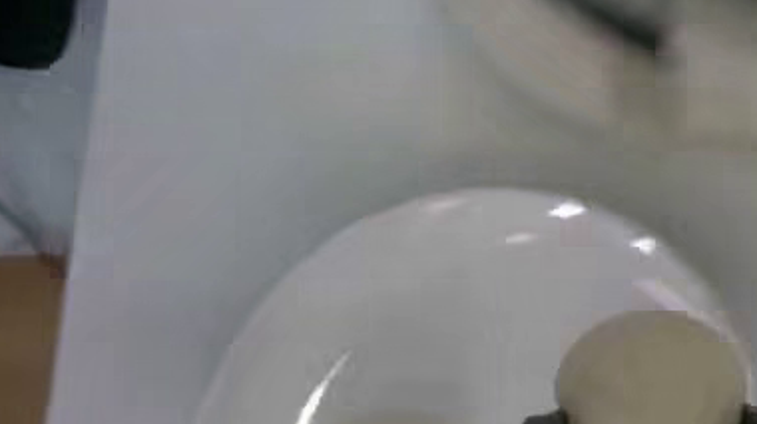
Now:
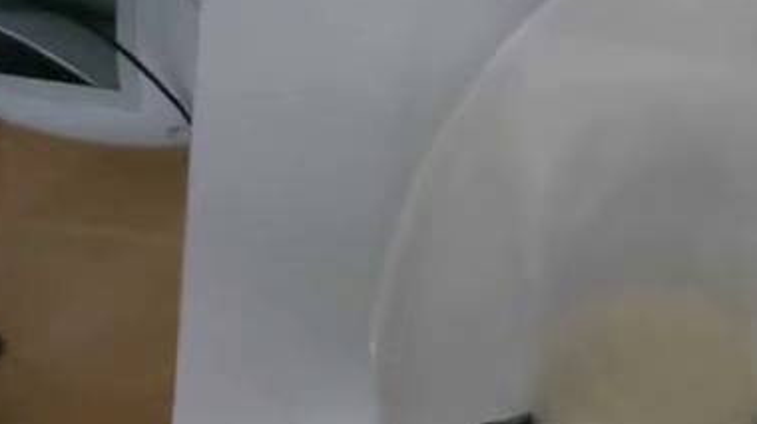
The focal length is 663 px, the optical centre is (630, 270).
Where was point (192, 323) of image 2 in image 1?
out of view
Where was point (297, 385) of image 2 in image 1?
out of view
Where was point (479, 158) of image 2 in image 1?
[264, 347]
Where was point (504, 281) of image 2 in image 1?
[283, 422]
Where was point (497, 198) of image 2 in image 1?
[277, 370]
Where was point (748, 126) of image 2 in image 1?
[449, 316]
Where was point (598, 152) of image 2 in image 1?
[348, 337]
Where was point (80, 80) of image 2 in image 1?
out of view
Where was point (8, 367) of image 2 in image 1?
out of view
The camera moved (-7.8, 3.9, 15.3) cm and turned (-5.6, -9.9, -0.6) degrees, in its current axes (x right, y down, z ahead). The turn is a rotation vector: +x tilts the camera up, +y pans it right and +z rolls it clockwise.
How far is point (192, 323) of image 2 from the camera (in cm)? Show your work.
Match in image 1: out of view, so can't triangulate
Depth ≈ 22.2 cm
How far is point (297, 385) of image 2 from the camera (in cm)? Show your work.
Match in image 1: out of view, so can't triangulate
Depth ≈ 22.7 cm
